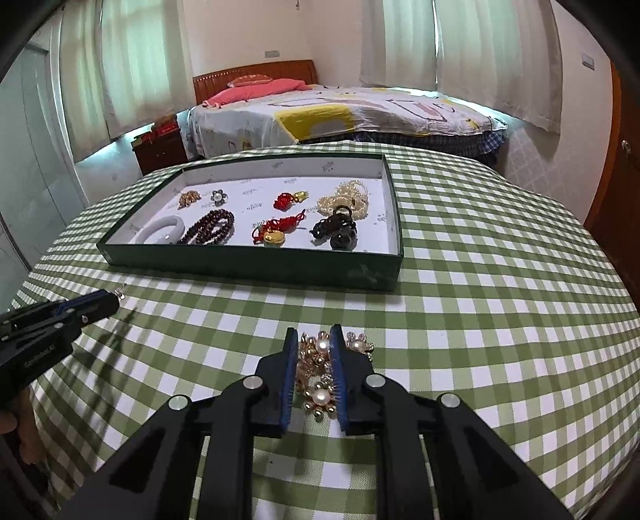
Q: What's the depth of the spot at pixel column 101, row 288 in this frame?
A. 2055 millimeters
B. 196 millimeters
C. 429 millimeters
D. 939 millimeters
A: B
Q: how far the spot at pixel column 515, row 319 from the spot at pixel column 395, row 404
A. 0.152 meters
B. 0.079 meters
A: A
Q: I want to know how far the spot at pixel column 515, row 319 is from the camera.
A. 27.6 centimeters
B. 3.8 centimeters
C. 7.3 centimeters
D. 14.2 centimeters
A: D
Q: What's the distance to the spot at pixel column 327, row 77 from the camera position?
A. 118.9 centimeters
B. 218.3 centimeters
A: B
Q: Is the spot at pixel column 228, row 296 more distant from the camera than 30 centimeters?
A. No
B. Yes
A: A
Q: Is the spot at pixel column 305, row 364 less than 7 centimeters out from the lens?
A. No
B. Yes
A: A
